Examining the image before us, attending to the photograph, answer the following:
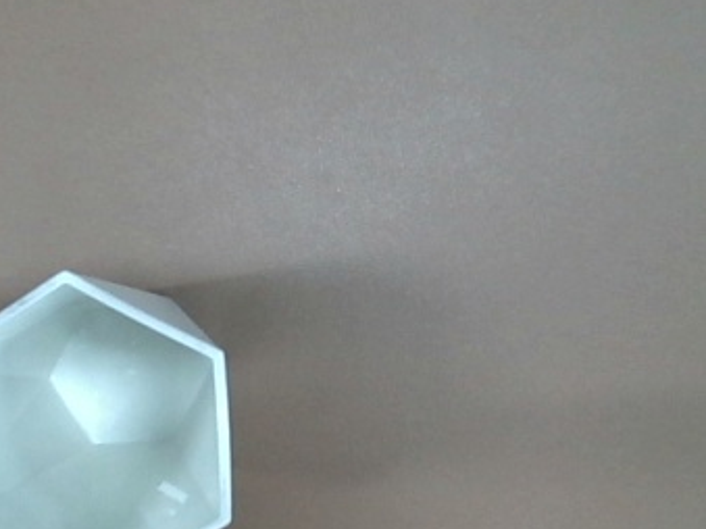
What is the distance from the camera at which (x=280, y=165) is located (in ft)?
0.981

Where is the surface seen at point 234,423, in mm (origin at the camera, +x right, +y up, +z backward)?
(-45, -60, -298)

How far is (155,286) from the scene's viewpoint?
0.296 m

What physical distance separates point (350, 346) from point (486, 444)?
2.54 inches

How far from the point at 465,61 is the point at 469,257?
7.1 cm

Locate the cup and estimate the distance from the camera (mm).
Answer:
(82, 444), 280 mm

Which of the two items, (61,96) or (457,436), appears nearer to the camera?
(61,96)

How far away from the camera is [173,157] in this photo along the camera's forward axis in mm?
294

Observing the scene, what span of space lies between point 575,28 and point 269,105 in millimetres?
115

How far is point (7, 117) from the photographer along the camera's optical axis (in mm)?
286

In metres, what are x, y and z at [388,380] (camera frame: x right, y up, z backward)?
(0.013, -0.044, -0.307)

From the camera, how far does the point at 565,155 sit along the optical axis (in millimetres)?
311

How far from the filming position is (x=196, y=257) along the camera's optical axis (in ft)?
0.972

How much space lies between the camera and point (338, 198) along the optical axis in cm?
30.2

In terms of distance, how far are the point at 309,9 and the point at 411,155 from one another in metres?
0.065

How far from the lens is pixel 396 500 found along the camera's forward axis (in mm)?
309

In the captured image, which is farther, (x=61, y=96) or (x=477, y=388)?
(x=477, y=388)
